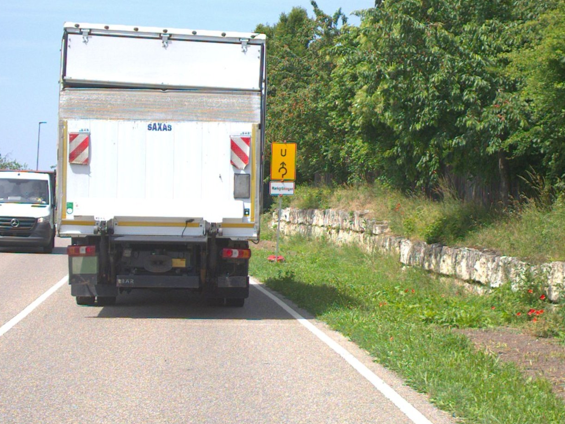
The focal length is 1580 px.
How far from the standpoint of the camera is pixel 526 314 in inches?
841

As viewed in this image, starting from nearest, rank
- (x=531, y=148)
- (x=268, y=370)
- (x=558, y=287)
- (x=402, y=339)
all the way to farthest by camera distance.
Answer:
(x=268, y=370), (x=402, y=339), (x=558, y=287), (x=531, y=148)

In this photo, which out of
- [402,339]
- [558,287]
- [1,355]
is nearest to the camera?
[1,355]

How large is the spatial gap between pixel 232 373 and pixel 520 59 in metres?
12.9

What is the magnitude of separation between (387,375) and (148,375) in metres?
2.09

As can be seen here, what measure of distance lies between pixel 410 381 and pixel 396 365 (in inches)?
44.9

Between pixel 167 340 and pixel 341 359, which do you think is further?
pixel 167 340

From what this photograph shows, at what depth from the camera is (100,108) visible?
62.5 ft

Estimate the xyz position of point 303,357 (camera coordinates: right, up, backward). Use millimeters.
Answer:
(202, -1415, -15416)

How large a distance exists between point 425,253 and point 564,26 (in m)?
8.42

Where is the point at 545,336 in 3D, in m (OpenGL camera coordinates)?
(3.20, -1.50, -19.20)

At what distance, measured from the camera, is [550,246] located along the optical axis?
23279 millimetres

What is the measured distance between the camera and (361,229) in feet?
141

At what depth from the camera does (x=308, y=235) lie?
53.2 metres

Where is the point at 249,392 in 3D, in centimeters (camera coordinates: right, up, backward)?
(-26, -143, -1261)

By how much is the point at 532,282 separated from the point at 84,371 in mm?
8695

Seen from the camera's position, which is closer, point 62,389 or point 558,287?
point 62,389

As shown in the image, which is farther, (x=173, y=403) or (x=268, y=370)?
(x=268, y=370)

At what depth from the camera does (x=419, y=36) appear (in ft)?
92.0

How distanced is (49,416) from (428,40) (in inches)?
717

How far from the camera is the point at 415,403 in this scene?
12.0 meters

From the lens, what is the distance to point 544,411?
35.6 feet

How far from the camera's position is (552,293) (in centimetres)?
2091
